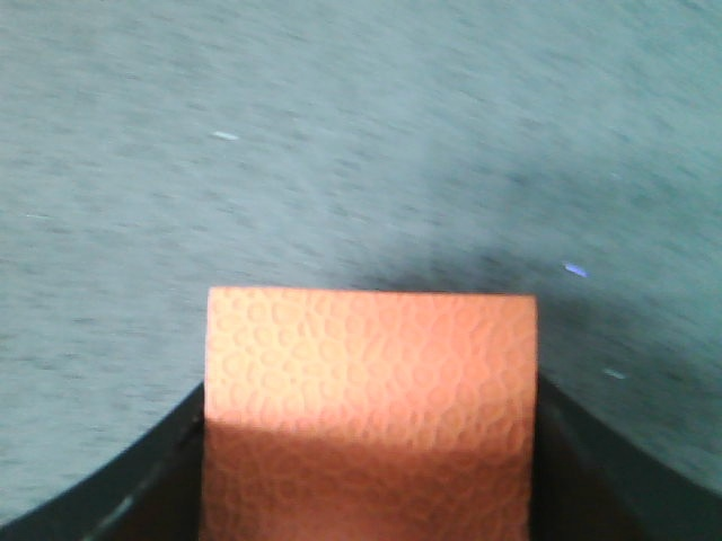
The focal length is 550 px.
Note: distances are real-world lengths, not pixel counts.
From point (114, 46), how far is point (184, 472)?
21.3 centimetres

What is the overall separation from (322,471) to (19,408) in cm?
17.5

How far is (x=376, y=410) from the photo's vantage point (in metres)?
0.090

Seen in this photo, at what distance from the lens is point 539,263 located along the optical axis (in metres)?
0.203

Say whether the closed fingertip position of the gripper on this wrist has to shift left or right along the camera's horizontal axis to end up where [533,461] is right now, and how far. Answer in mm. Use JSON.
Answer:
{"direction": "right", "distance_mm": 21}

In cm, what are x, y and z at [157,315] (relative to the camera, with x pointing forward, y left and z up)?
(21.2, 7.6, -2.2)

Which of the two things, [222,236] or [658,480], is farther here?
[222,236]

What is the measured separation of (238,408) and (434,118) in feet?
0.516

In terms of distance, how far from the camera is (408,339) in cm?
9.3

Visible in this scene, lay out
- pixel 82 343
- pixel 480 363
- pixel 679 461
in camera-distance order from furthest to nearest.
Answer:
pixel 82 343, pixel 679 461, pixel 480 363

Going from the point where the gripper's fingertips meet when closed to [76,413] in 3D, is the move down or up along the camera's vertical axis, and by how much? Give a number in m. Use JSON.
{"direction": "down", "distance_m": 0.026}

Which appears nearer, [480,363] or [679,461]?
[480,363]

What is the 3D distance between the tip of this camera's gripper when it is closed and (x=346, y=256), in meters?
0.099

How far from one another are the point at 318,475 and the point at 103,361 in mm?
154

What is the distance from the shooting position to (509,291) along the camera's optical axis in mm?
201

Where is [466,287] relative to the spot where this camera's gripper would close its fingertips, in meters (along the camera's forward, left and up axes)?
(0.087, -0.037, 0.021)

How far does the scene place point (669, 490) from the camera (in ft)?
0.221

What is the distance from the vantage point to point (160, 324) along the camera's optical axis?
211mm

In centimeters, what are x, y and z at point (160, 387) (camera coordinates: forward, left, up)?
(20.5, 7.2, -4.8)

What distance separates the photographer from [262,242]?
0.214 meters

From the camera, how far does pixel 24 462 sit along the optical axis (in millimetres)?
206

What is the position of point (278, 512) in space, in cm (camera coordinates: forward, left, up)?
(8.6, 1.2, -3.9)

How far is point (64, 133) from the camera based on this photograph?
233mm

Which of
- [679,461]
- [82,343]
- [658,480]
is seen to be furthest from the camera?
[82,343]

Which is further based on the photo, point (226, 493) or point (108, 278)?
point (108, 278)

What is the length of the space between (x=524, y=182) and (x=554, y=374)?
0.071 m

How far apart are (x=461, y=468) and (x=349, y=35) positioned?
0.610ft
